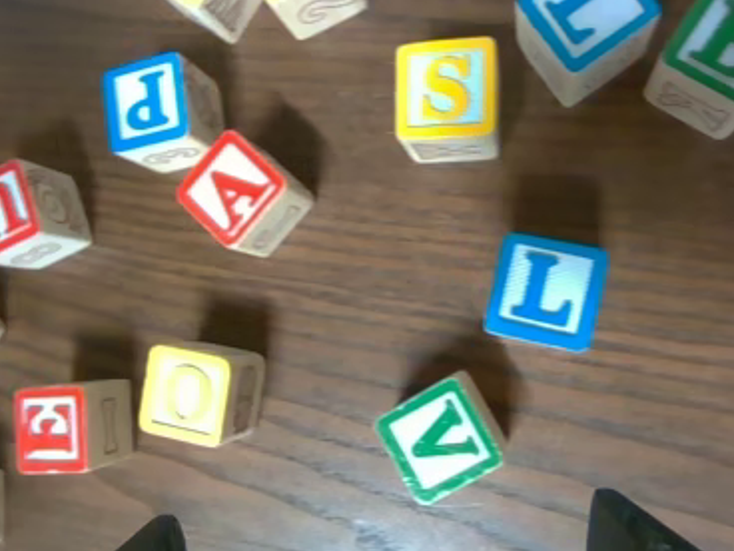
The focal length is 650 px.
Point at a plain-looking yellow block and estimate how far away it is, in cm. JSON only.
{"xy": [204, 380], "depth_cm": 21.2}
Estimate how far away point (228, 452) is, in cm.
24.3
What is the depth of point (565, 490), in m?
0.214
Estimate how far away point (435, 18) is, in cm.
22.6
